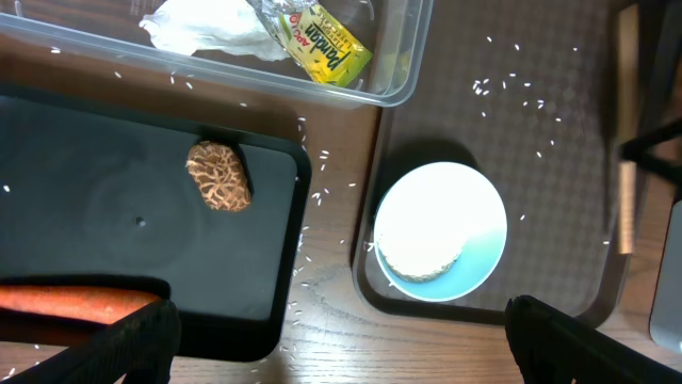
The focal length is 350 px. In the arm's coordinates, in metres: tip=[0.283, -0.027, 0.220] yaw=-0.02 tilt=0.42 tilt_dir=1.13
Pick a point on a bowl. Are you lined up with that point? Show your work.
Bowl: at (443, 198)
Going straight down, the gripper lands at: (297, 212)
Gap right in the picture ≈ 0.134 m
Gap up in the picture ≈ 0.013 m
Picture right, in the arm's axes = (cos(yaw), sin(yaw)) = (cos(-0.02), sin(-0.02)) = (1.000, -0.020)
Picture up, in the arm's axes = (-sin(yaw), cos(yaw)) = (0.020, 1.000)
Move = gap right × picture right + gap up × picture up = 0.134 × (1.000, -0.020) + 0.013 × (0.020, 1.000) = (0.134, 0.010) m
Target = tip + move = (0.283, -0.027) + (0.134, 0.010) = (0.417, -0.017) m
Distance to move = √(0.134² + 0.010²) = 0.134 m
Lined up (within 0.02 m)? 0.134 ≥ 0.02, so no
